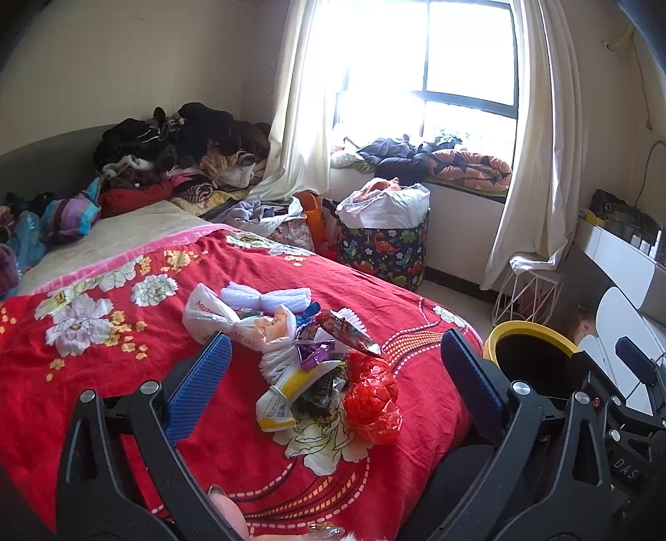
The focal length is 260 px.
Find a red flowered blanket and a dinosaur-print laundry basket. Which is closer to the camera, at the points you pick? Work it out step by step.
Red flowered blanket: pixel (283, 476), depth: about 17.2 cm
Dinosaur-print laundry basket: pixel (387, 254), depth: about 129.5 cm
Depths: 17.2 < 129.5
Answer: red flowered blanket
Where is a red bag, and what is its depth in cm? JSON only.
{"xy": [373, 414], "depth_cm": 20.8}
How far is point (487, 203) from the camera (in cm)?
128.5
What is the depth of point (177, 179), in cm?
139.2
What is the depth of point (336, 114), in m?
2.171
